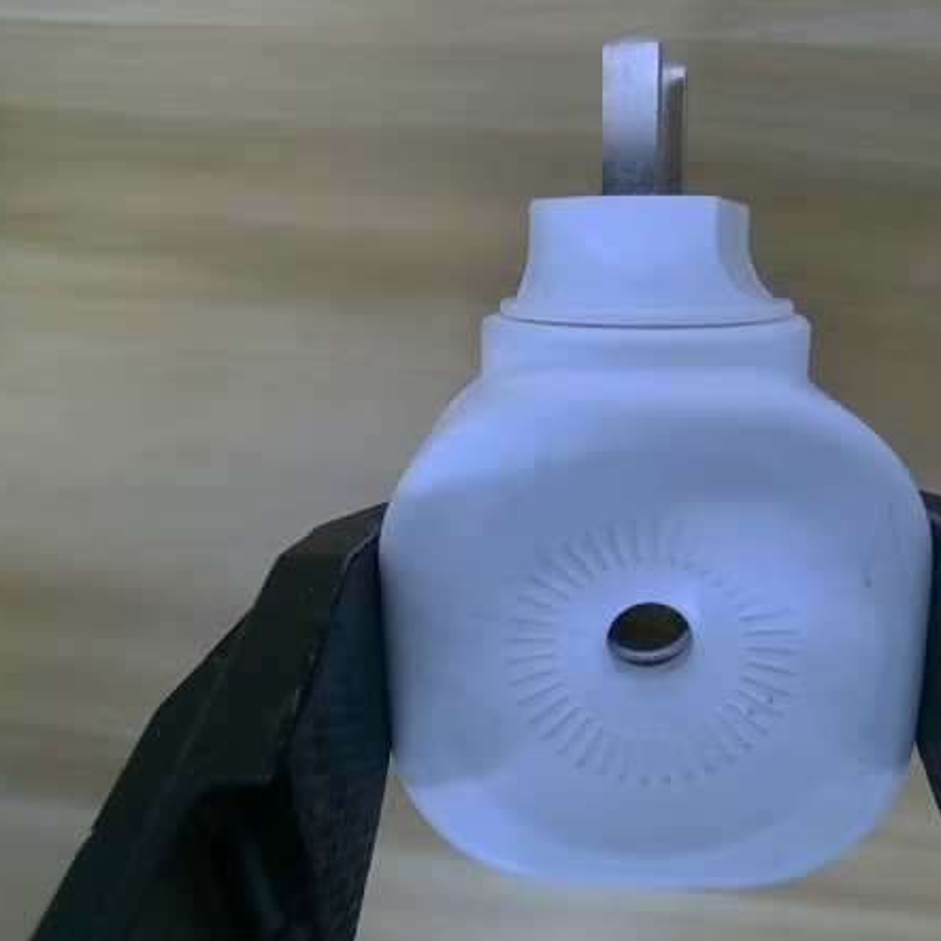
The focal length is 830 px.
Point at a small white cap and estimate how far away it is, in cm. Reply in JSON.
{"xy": [633, 262], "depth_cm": 8.0}
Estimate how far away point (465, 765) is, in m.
0.086
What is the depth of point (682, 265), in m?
0.080
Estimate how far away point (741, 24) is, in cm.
11.1
